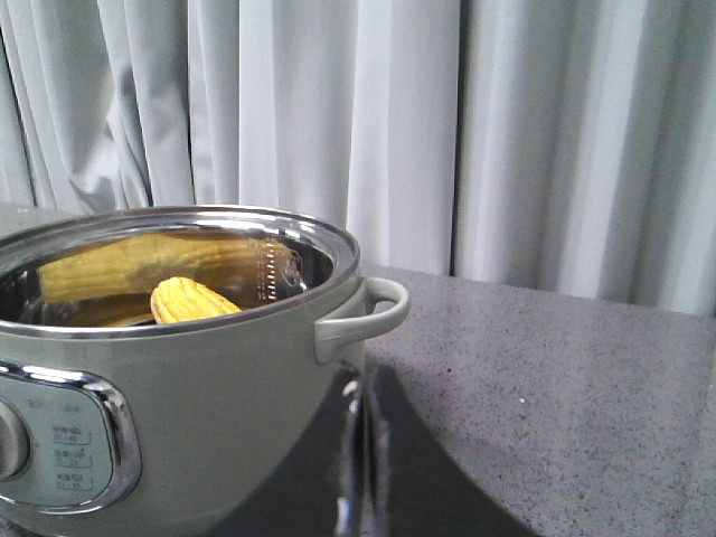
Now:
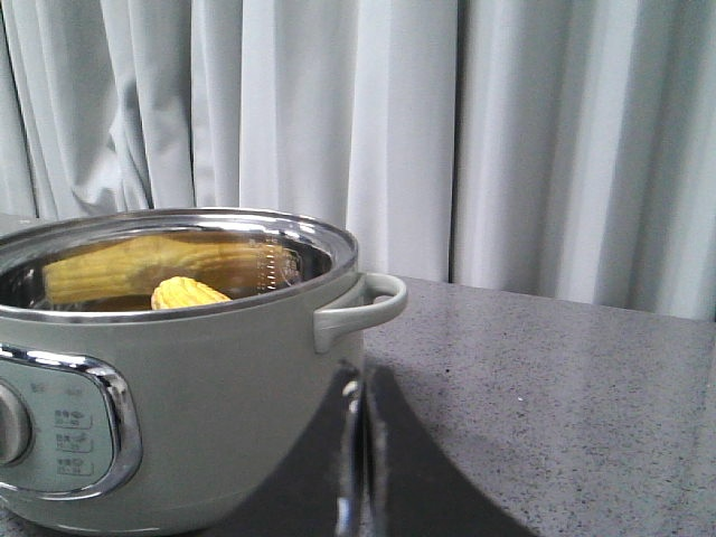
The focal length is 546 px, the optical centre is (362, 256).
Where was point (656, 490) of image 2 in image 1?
[658, 497]
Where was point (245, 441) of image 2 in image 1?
[246, 453]
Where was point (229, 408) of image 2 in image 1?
[230, 422]
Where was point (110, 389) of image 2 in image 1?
[108, 405]
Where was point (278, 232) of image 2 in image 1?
[277, 231]
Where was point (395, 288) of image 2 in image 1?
[397, 294]
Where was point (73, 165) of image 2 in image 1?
[70, 154]
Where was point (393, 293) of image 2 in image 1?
[395, 299]
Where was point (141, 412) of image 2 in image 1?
[140, 427]
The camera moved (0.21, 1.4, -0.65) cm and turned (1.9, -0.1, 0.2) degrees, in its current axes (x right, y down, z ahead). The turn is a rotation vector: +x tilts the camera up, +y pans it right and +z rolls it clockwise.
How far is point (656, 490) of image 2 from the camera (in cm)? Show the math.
Match in image 1: (658, 497)
Lens distortion: small
With the camera's turn undone = (658, 497) rotated by (-1.9, 0.1, -0.2) degrees = (665, 518)
Shift in y = 518 − 490 = 28 px
Pixels from centre = 518 − 256 = 262 px
Depth = (focal length × move down − pixels from centre × move ahead) ÷ shift = (546 × 1.4 − 262 × (-0.65)) ÷ 28 = (764.4 − (-170.3)) ÷ 28 = 934.7 ÷ 28 = 33.4 cm
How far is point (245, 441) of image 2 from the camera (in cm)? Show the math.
Match in image 1: (246, 453)
Lens distortion: small
With the camera's turn undone = (246, 453) rotated by (-1.9, 0.1, -0.2) degrees = (246, 474)
Shift in y = 474 − 441 = 33 px
Pixels from centre = 474 − 256 = 218 px
Depth = (focal length × move down − pixels from centre × move ahead) ÷ shift = (546 × 1.4 − 218 × (-0.65)) ÷ 33 = (764.4 − (-141.7)) ÷ 33 = 906.1 ÷ 33 = 27.5 cm
